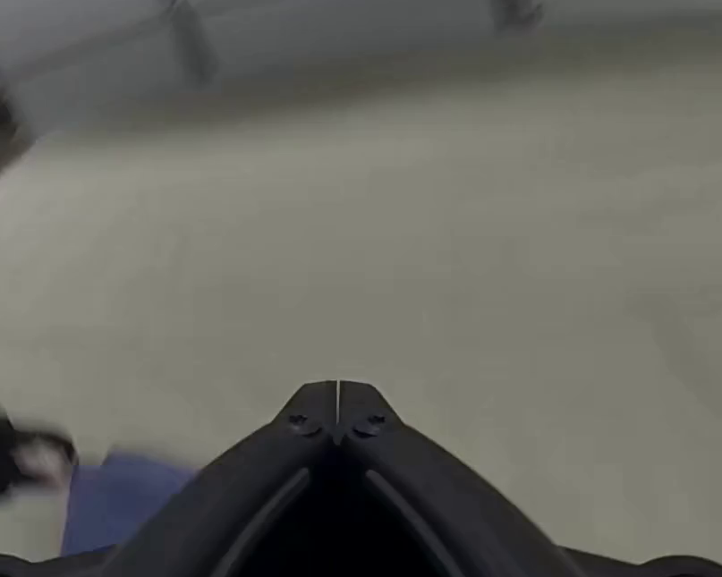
distance from camera to the point at x=692, y=59	678mm
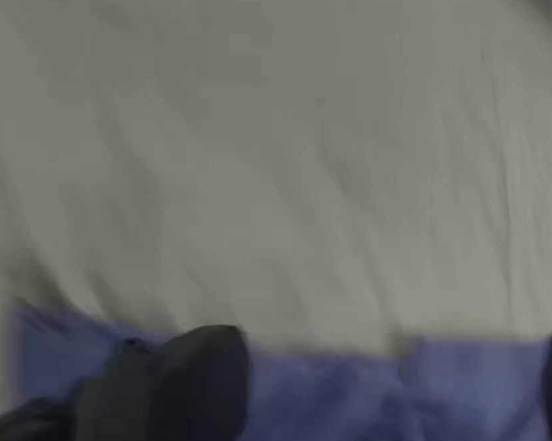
distance from camera to the point at x=460, y=203	305mm
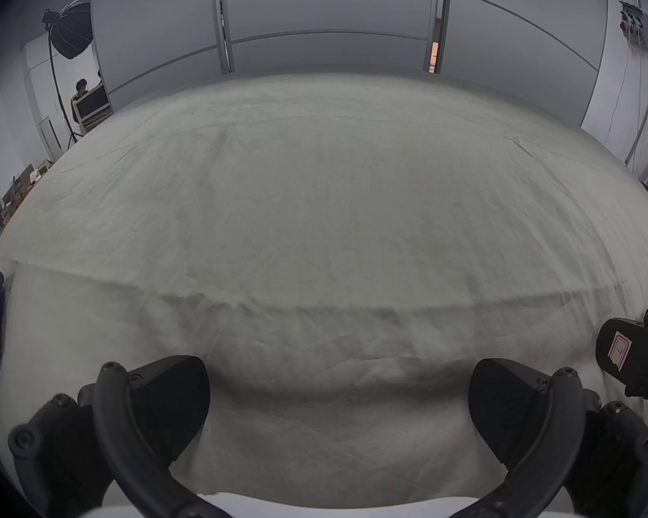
distance from camera to the point at x=395, y=110	219mm
